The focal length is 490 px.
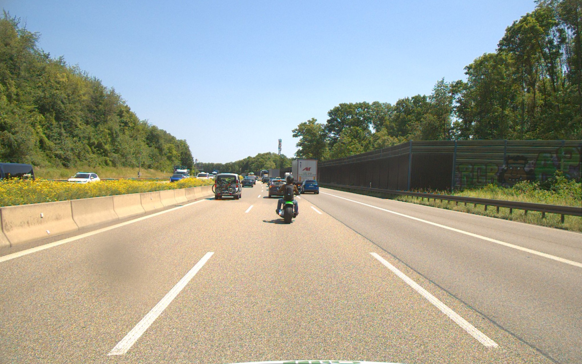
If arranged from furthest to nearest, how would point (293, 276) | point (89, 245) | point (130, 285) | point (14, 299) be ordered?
point (89, 245) → point (293, 276) → point (130, 285) → point (14, 299)

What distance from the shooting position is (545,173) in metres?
35.8

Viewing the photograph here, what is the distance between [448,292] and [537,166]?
3341 centimetres

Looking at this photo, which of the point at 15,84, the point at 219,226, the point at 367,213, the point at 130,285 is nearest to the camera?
the point at 130,285

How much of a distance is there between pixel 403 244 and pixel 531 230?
6.34 metres

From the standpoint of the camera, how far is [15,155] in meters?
59.8

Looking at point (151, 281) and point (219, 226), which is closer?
point (151, 281)

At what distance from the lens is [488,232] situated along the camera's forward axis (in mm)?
14822

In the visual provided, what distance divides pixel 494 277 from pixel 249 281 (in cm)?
393

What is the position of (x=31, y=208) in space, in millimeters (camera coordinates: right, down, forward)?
(-6277, 671, 11626)

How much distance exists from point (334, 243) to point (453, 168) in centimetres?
3118

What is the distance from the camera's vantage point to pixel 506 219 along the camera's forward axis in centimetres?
2003

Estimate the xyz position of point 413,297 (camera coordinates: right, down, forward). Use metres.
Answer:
(1.56, 1.50, 6.52)

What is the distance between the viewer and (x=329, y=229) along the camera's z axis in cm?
1516

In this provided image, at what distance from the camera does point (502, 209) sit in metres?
24.0

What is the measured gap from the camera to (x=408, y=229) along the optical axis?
15.5 meters

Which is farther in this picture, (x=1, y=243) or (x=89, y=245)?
(x=89, y=245)

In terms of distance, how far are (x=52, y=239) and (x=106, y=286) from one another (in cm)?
584

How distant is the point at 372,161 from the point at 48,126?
50005 mm

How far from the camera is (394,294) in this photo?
6.48 meters

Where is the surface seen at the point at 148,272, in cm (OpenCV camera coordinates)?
(-238, 144, 788)

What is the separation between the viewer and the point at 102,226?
49.6 feet

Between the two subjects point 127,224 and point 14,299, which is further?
point 127,224
